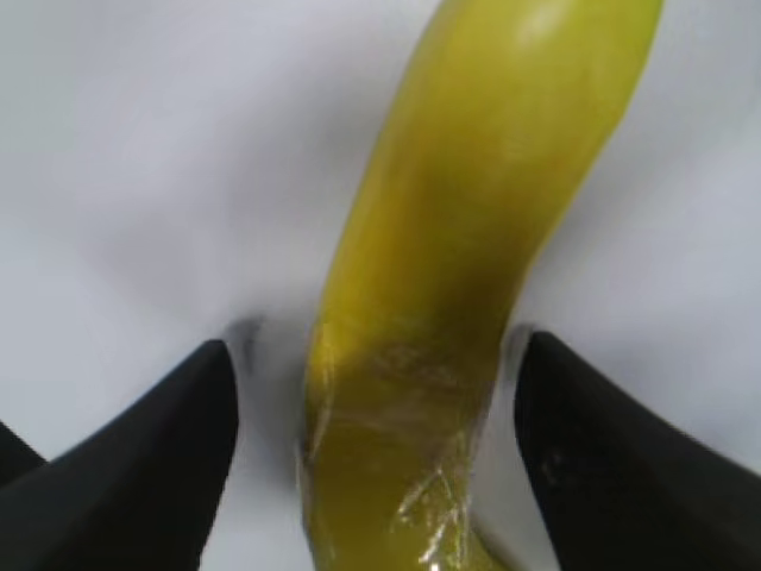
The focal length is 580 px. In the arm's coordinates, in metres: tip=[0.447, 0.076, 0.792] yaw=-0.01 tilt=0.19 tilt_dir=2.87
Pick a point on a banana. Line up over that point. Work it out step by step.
Banana: pixel (476, 286)
Spot straight below the gripper: (379, 381)
Offset right in the image ~ 0.019 m
Offset up in the image ~ 0.021 m
Image right, in the arm's axes = (cos(yaw), sin(yaw)) = (cos(-0.01), sin(-0.01)) = (1.000, -0.010)
Image up, in the arm's axes = (-sin(yaw), cos(yaw)) = (0.010, 1.000)
Move = offset right * image right + offset up * image up = 0.019 * (1.000, -0.010) + 0.021 * (0.010, 1.000) = (0.019, 0.021) m
Goal = tip + move = (0.447, 0.076) + (0.019, 0.021) = (0.466, 0.097) m
Length of the move = sqrt(0.019**2 + 0.021**2) = 0.028 m
Already lined up (within 0.02 m)? 0.028 >= 0.02, so no
